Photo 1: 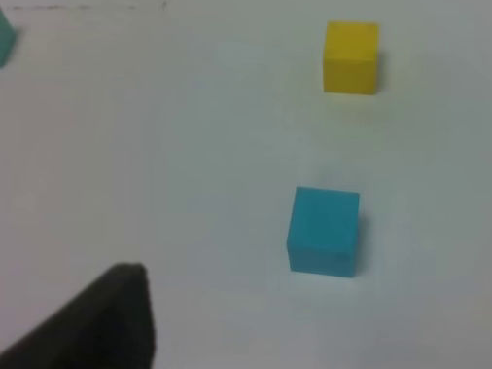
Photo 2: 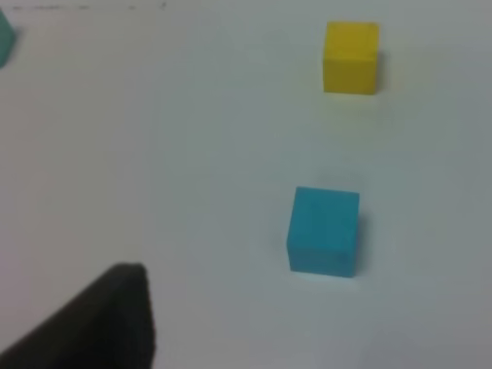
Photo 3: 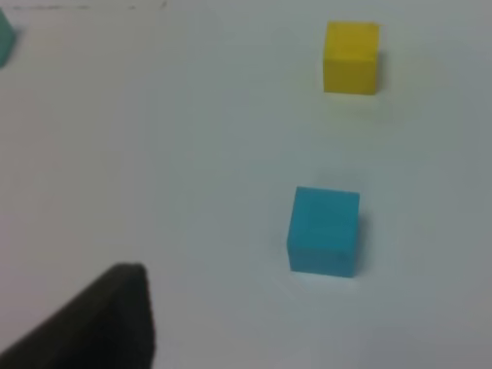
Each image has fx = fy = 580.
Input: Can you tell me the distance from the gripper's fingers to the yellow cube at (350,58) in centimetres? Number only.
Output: 32.2
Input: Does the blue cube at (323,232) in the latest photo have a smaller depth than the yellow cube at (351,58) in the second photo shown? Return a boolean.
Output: True
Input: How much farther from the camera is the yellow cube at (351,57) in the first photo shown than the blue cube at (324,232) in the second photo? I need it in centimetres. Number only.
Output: 8.8
